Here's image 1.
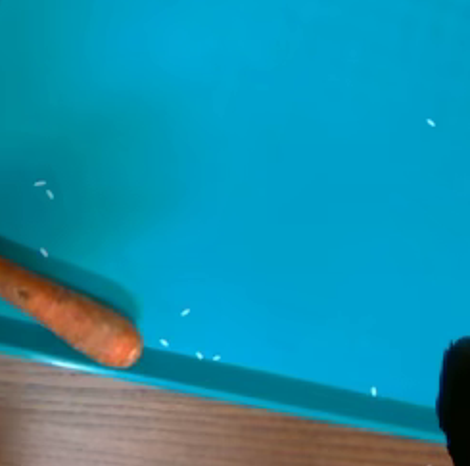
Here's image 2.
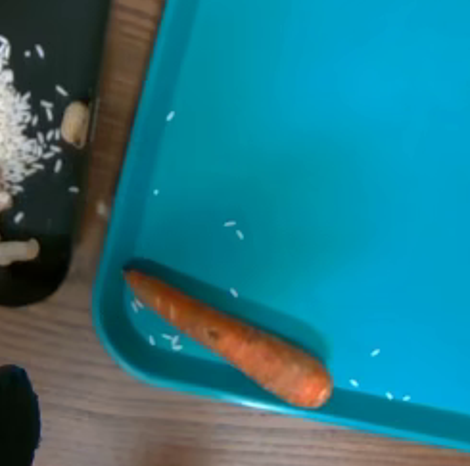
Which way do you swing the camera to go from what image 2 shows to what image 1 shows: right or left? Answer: right
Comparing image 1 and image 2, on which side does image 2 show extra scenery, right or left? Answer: left
